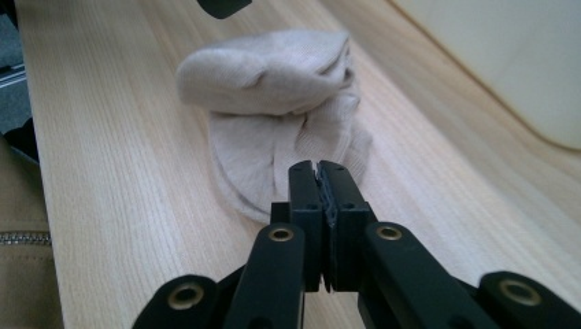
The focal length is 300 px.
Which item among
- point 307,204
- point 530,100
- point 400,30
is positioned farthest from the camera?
point 400,30

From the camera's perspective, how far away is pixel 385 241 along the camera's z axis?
0.199ft

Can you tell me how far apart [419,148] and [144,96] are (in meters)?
0.160

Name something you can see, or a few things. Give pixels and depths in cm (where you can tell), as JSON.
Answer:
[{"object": "box wall", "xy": [521, 62], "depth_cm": 14.2}, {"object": "sock", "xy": [274, 89]}]

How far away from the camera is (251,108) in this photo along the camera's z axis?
136 millimetres

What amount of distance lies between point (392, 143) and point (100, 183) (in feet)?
0.499

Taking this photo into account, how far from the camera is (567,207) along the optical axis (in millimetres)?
137

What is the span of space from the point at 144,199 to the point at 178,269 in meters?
0.040

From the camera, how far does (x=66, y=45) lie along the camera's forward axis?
202 mm

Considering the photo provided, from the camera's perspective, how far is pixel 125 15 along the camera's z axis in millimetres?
215

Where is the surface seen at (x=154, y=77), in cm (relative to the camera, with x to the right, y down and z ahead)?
(-8.5, -5.4, 18.5)

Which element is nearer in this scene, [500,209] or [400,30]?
[500,209]

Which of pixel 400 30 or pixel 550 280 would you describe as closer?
pixel 550 280

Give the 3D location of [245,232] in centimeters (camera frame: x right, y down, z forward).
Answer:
(-2.0, 3.1, 13.6)

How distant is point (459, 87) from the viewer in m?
0.173

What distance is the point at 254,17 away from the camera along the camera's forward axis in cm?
20.9

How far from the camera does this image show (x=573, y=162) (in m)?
0.148

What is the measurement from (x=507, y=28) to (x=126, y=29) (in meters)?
0.230
